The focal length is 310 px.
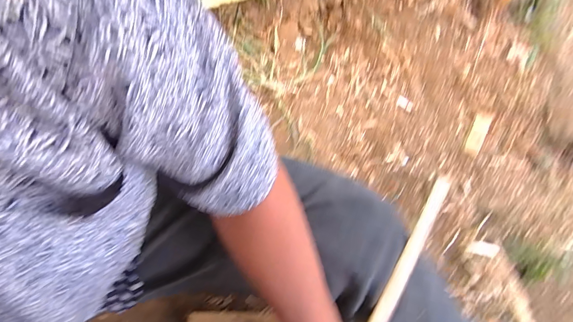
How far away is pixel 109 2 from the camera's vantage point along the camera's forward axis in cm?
12.3

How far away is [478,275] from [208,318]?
0.494 m

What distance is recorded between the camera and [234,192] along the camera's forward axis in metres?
0.268

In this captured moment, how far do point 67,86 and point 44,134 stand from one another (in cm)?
3.0

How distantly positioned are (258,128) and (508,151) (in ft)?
2.258

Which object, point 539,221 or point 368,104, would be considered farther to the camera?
point 539,221

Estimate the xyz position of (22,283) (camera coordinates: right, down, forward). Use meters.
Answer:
(-0.178, 0.082, 0.208)

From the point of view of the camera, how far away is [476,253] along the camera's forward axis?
58.6 centimetres

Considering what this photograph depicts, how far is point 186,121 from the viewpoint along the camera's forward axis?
0.660 feet

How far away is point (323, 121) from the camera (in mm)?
571

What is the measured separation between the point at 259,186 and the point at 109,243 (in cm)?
14.1

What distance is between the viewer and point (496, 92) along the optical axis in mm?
712

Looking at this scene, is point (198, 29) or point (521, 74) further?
point (521, 74)

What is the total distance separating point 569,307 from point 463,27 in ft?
2.219

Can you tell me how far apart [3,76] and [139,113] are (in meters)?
0.059

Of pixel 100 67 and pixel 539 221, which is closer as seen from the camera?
pixel 100 67

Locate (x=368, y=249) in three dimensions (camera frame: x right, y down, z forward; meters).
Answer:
(0.092, 0.100, 0.346)

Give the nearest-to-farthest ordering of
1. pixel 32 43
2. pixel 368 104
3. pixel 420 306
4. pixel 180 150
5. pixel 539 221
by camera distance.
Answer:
1. pixel 32 43
2. pixel 180 150
3. pixel 420 306
4. pixel 368 104
5. pixel 539 221

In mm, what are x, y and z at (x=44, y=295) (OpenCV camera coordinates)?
(-182, 102, 233)

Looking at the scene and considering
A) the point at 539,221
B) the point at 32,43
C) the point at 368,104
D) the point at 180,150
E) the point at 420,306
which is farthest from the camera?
the point at 539,221

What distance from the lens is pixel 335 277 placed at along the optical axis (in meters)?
0.350

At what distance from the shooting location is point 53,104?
13.9 centimetres

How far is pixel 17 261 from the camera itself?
20.0 centimetres
